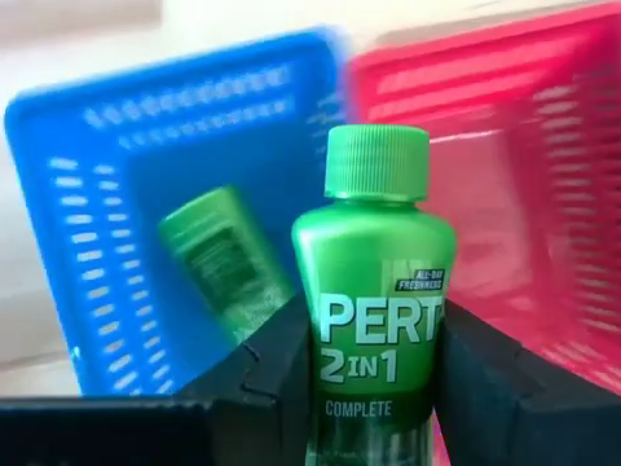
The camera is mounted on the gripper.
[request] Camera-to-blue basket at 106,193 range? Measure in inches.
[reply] 7.5 inches
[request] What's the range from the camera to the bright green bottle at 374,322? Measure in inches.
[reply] 3.0 inches
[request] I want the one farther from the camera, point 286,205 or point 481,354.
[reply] Point 286,205
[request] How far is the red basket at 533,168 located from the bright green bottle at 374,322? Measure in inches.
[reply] 7.5 inches
